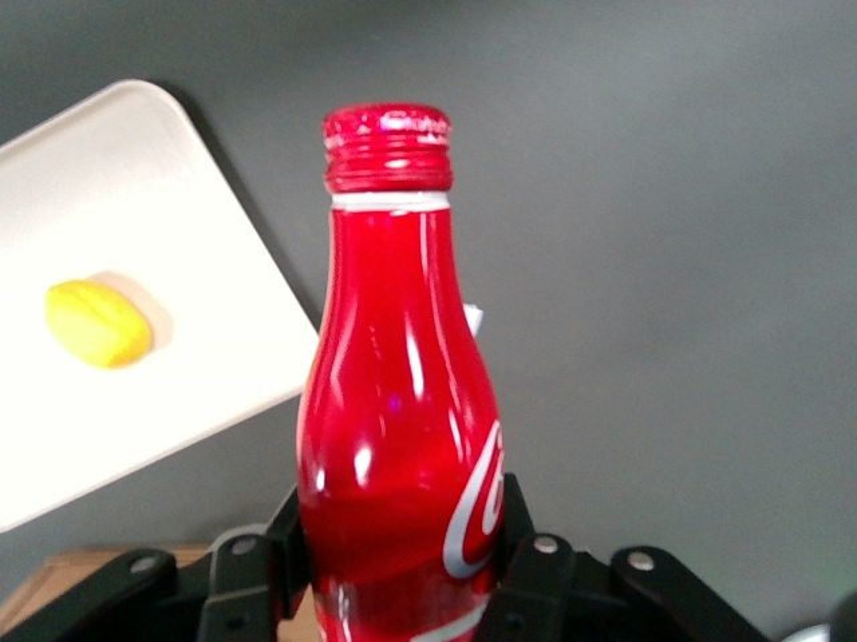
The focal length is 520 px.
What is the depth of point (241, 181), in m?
0.39
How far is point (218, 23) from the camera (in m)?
0.35
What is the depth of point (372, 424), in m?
0.11
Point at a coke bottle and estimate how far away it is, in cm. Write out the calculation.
Location: (399, 440)
Edge pixels: (311, 372), (485, 372)
Apparent size = 485 - 311 = 174 px
Physical size ~ 4.1 cm
Depth = focal length * physical size / apparent size = 520 * 4.1 / 174 = 12.3 cm
